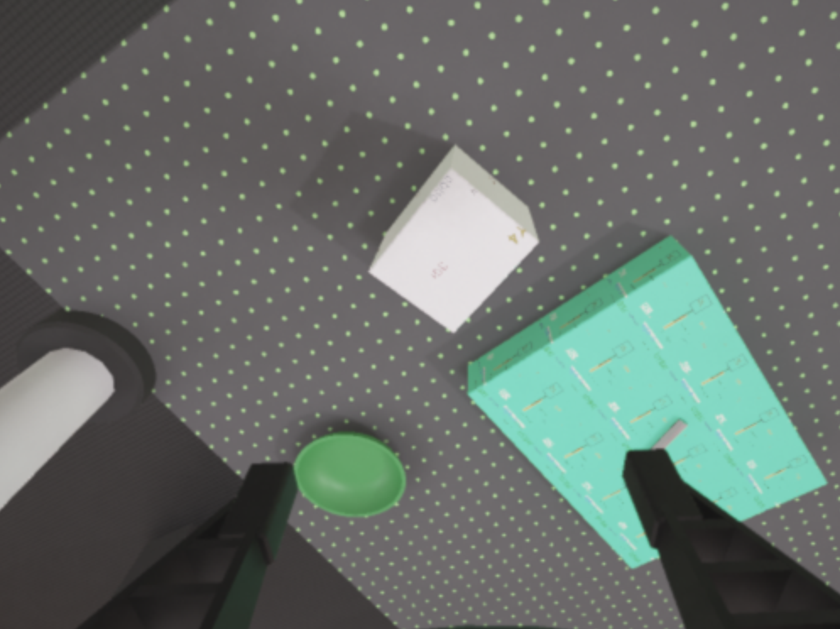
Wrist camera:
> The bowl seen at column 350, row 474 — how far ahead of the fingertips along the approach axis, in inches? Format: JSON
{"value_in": 10}
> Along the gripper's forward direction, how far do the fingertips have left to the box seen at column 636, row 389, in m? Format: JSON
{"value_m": 0.21}
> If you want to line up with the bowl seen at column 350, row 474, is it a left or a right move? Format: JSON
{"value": "left"}
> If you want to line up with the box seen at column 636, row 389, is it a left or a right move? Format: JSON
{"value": "right"}
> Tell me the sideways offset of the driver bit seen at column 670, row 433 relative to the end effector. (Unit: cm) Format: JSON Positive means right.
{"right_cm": 15}
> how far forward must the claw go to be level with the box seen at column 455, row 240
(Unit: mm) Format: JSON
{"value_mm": 187}
